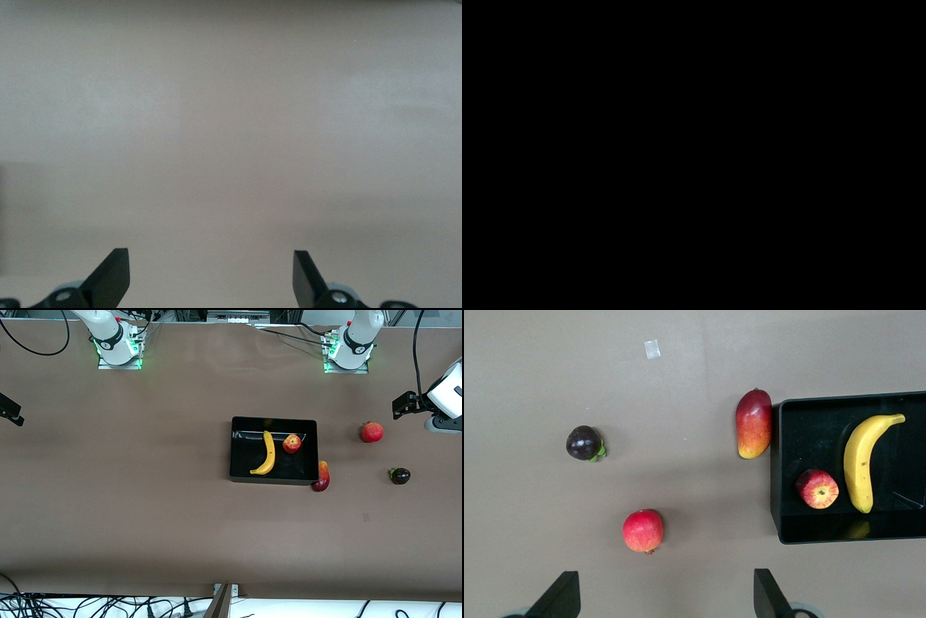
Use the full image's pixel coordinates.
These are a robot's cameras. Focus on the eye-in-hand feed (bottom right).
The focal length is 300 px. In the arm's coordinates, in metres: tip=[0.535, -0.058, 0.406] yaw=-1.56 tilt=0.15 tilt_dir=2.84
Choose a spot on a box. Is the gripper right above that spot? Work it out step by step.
Box: pixel (775, 479)
Going straight down, the gripper lands at: (691, 447)
Error right in the image ~ 0.148 m
Error up in the image ~ -0.048 m
Image right, in the arm's axes = (cos(yaw), sin(yaw)) = (cos(-1.56), sin(-1.56)) = (0.011, -1.000)
Image up, in the arm's axes = (-sin(yaw), cos(yaw)) = (1.000, 0.011)
Move = error right * image right + error up * image up = 0.148 * (0.011, -1.000) + (-0.048) * (1.000, 0.011) = (-0.046, -0.149) m
Goal = tip + move = (0.535, -0.058) + (-0.046, -0.149) = (0.489, -0.207) m
Distance to move = sqrt((-0.046)**2 + (-0.149)**2) = 0.156 m
Lined up (within 0.02 m)? 0.156 >= 0.02, so no
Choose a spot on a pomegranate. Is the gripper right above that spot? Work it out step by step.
Pomegranate: pixel (644, 531)
Going straight down, the gripper lands at: (691, 447)
Error right in the image ~ -0.085 m
Error up in the image ~ -0.142 m
Image right, in the arm's axes = (cos(yaw), sin(yaw)) = (cos(-1.56), sin(-1.56)) = (0.011, -1.000)
Image up, in the arm's axes = (-sin(yaw), cos(yaw)) = (1.000, 0.011)
Move = error right * image right + error up * image up = -0.085 * (0.011, -1.000) + (-0.142) * (1.000, 0.011) = (-0.143, 0.083) m
Goal = tip + move = (0.535, -0.058) + (-0.143, 0.083) = (0.392, 0.025) m
Distance to move = sqrt((-0.143)**2 + 0.083**2) = 0.165 m
Lined up (within 0.02 m)? 0.165 >= 0.02, so no
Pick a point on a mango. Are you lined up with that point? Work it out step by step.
Mango: pixel (753, 422)
Going straight down, the gripper lands at: (691, 447)
Error right in the image ~ 0.106 m
Error up in the image ~ 0.053 m
Image right, in the arm's axes = (cos(yaw), sin(yaw)) = (cos(-1.56), sin(-1.56)) = (0.011, -1.000)
Image up, in the arm's axes = (-sin(yaw), cos(yaw)) = (1.000, 0.011)
Move = error right * image right + error up * image up = 0.106 * (0.011, -1.000) + 0.053 * (1.000, 0.011) = (0.054, -0.105) m
Goal = tip + move = (0.535, -0.058) + (0.054, -0.105) = (0.589, -0.163) m
Distance to move = sqrt(0.054**2 + (-0.105)**2) = 0.118 m
Lined up (within 0.02 m)? 0.118 >= 0.02, so no
